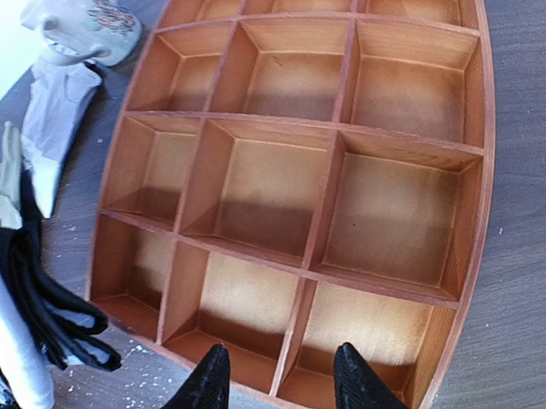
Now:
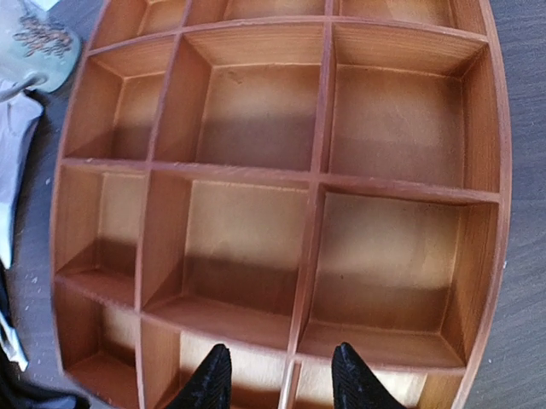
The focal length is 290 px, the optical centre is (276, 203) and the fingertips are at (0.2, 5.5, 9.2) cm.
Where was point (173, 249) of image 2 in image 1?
[212, 190]
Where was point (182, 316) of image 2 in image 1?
[214, 242]
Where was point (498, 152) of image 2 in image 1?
[484, 117]
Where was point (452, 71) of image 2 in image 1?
[455, 63]
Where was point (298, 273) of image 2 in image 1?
[314, 210]
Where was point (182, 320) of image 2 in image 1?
[213, 243]
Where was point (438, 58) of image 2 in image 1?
[441, 50]
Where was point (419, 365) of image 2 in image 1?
[416, 293]
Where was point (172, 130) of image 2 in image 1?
[224, 94]
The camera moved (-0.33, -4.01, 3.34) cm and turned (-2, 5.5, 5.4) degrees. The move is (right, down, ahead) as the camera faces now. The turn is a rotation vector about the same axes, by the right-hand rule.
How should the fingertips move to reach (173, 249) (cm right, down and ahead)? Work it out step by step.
In image 1: (212, 190)
Lens distortion: small
Without the rotation = (212, 190) rotated by (2, -5.5, -5.4) degrees = (181, 187)
Parallax in y = 187 - 249 = -62 px
Pixels from centre = 187 - 203 = -16 px
Depth = (focal length * move down - pixels from centre * move ahead) / parallax = (290 * (-4.01) - (-16) * 3.34) / (-62) = (-1162.9 - (-53.44)) / (-62) = -1109.46 / (-62) = 17.9 cm
Right of the camera ≈ -6.7 cm
Down from the camera ≈ 3.0 cm
Offset = (right, down, depth) - fingertips = (-6.7, 3.0, 17.9) - (0.2, 5.5, 9.2) = (-6.9, -2.5, 8.7) cm
Would the fingertips close on that exact spot? no
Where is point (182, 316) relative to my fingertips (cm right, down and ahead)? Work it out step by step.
In image 1: (214, 242)
Lens distortion: too large to triangulate
Estimated depth ≈ 15.1 cm
Right of the camera ≈ -5.4 cm
Down from the camera ≈ 6.5 cm
Offset = (right, down, depth) - fingertips = (-5.4, 6.5, 15.1) - (0.2, 5.5, 9.2) = (-5.6, 1.0, 5.9) cm
Would the fingertips close on that exact spot? no
